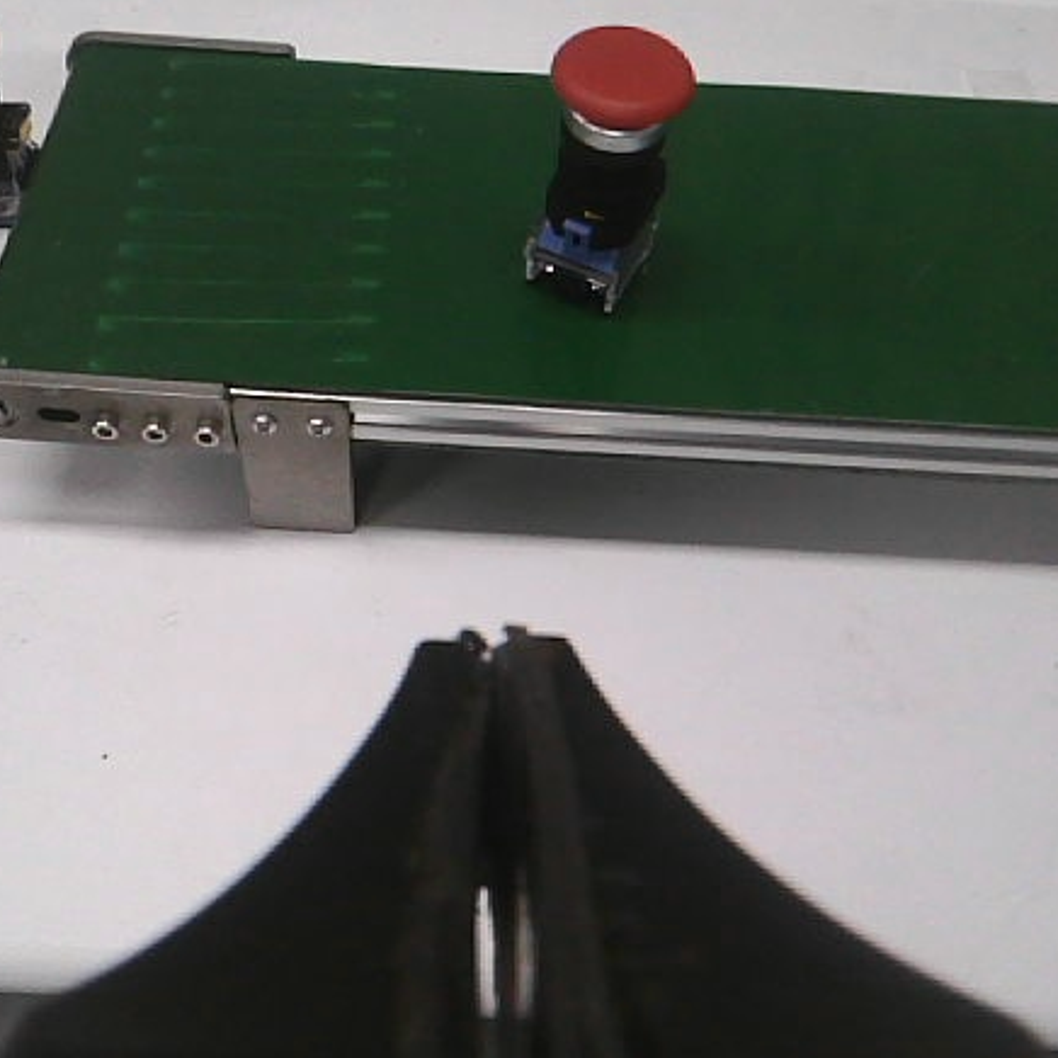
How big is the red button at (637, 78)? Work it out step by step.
Real size ≈ 3.7 cm
Edges: (554, 78), (695, 78)
Size in the image = 695 - 554 = 141 px
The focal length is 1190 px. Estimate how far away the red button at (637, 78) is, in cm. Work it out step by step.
Distance = focal length * real size / size in the image = 1190 * 3.7 / 141 = 31.2 cm
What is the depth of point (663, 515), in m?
0.40
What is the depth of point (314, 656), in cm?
36.6
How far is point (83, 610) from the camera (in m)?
0.37
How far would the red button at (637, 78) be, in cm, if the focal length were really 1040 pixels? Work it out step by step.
Distance = focal length * real size / size in the image = 1040 * 3.7 / 141 = 27.3 cm
